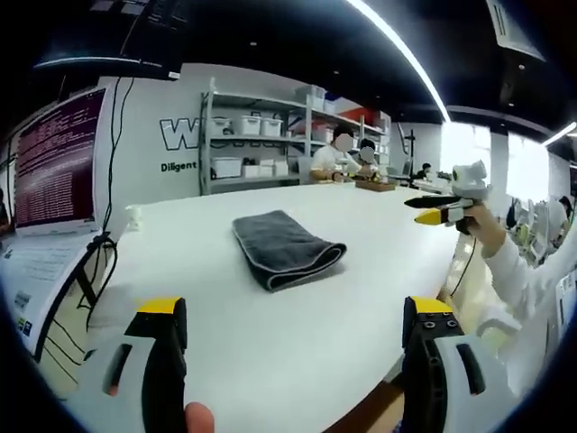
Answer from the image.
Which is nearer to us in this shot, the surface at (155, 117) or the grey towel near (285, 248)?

Out of the surface at (155, 117) and the grey towel near (285, 248), closest to the camera is the grey towel near (285, 248).

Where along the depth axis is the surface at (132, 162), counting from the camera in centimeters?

In this image, the depth of the surface at (132, 162) is roughly 182.1 centimeters.

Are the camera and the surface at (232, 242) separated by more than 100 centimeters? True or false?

False

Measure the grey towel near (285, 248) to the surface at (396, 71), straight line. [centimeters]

Taking depth into account, the grey towel near (285, 248) and the surface at (396, 71) are 411.0 centimeters apart.

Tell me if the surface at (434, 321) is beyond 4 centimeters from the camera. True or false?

True

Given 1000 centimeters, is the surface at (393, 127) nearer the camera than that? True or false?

True

